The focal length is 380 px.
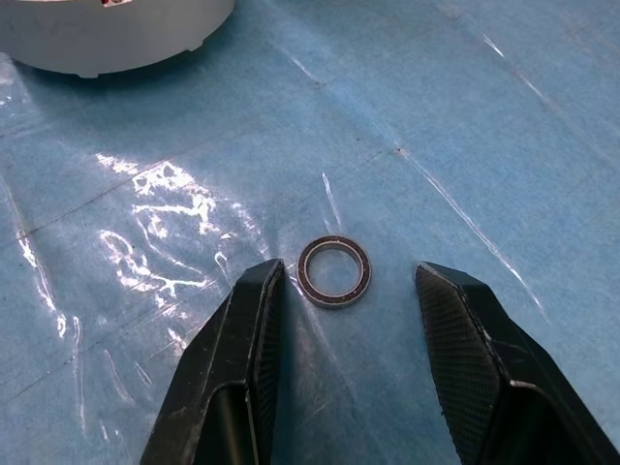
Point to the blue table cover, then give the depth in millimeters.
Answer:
(503, 126), 136 millimeters

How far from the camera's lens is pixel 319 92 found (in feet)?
0.446

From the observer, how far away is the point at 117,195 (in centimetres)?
11.5

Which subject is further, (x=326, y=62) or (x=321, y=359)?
(x=326, y=62)

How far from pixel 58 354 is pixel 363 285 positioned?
0.266ft

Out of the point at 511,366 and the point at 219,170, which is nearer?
the point at 511,366

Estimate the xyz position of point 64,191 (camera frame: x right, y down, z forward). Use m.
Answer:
(-0.073, -0.014, 0.114)

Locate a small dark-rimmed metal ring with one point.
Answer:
(335, 272)

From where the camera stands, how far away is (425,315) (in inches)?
3.94

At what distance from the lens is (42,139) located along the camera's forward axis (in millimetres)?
121

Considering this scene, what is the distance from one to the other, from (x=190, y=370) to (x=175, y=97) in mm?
100

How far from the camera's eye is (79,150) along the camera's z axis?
120 millimetres

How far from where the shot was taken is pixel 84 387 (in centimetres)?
9.1

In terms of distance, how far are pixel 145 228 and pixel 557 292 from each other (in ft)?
0.399

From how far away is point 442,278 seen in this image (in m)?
0.091

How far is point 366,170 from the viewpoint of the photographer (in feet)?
0.404

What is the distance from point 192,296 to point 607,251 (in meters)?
0.126

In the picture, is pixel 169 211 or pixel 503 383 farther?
pixel 169 211

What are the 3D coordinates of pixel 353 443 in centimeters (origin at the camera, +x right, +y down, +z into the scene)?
(1.1, 4.8, 8.9)
